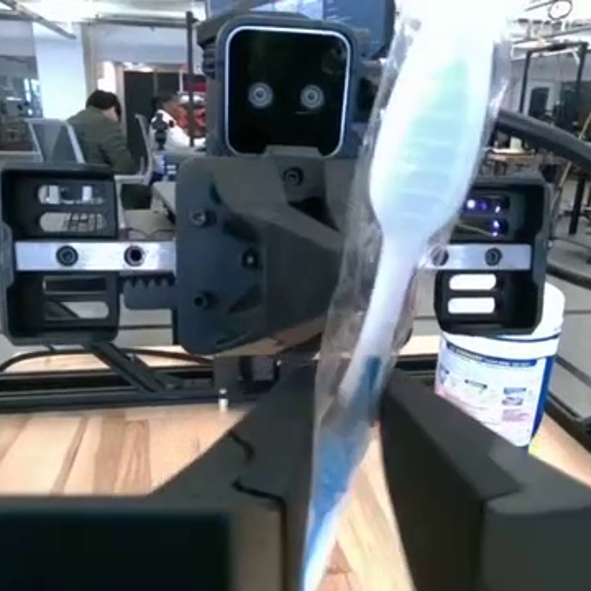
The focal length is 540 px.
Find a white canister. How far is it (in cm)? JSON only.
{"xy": [494, 368], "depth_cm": 48.2}
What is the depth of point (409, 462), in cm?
8.3
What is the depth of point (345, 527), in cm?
49.6
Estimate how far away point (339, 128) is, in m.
0.20
